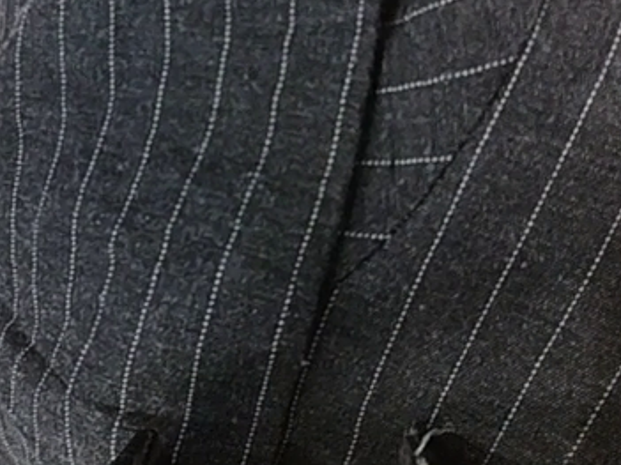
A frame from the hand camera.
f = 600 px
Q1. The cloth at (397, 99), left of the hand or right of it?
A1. Right

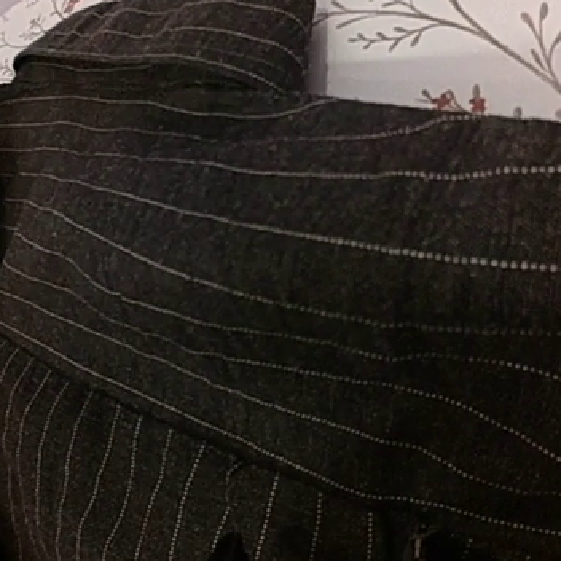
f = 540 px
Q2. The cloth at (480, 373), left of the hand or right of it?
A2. Right

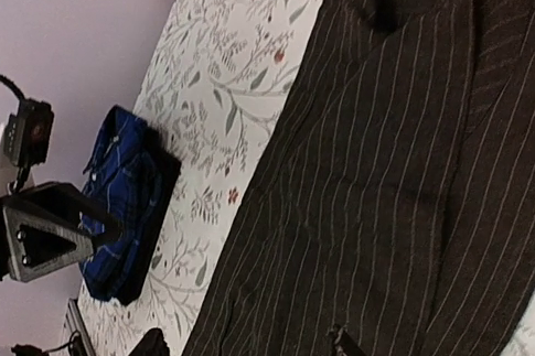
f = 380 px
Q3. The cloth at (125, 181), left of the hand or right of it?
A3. Left

